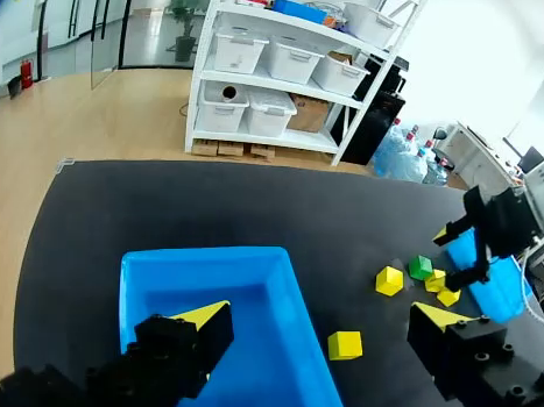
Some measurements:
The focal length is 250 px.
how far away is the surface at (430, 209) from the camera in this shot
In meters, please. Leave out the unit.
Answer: 0.525
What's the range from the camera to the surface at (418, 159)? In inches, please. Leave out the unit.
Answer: 58.9
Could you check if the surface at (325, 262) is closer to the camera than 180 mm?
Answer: No
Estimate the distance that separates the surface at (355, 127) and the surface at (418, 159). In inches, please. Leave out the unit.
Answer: 20.2
